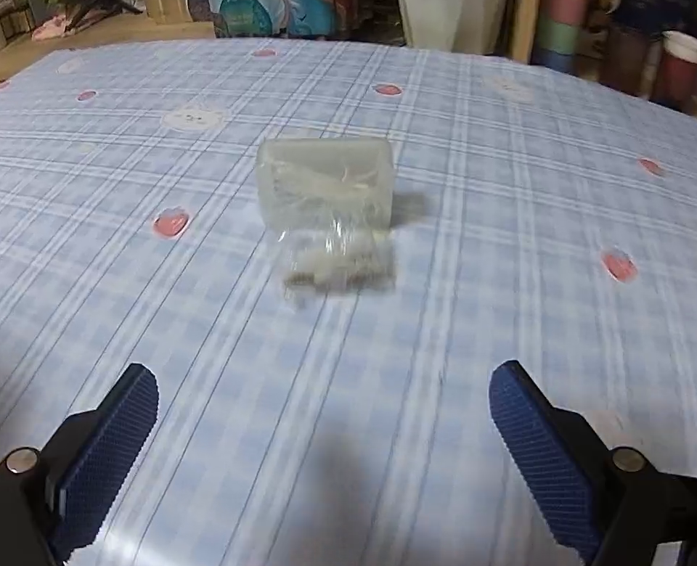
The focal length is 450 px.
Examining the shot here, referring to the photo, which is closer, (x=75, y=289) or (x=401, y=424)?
(x=401, y=424)

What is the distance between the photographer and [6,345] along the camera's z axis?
20.9cm

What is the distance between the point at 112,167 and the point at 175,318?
7.16 inches

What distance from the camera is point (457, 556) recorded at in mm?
152

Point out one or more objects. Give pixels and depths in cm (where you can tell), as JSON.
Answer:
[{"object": "clear plastic box", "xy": [325, 181]}, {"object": "blue checked cloth", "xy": [470, 292], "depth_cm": 24.4}, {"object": "crumpled clear wrapper", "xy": [336, 263]}]

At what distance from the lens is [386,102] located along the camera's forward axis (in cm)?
39.1

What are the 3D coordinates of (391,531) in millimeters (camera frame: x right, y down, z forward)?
(18, 101, 161)

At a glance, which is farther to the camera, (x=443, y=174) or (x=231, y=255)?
(x=443, y=174)

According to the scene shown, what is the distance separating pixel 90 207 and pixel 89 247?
4.7 cm

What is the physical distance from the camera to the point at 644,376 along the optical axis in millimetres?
202

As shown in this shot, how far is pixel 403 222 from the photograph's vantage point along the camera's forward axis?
281 mm

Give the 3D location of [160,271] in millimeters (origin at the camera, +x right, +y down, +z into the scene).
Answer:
(-112, -6, 252)

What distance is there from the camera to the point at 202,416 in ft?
0.633

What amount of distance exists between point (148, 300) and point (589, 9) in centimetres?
72.7

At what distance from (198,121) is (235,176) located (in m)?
0.106

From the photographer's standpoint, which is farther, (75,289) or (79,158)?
(79,158)

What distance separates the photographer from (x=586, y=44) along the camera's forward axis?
567 millimetres

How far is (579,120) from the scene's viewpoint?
15.14 inches
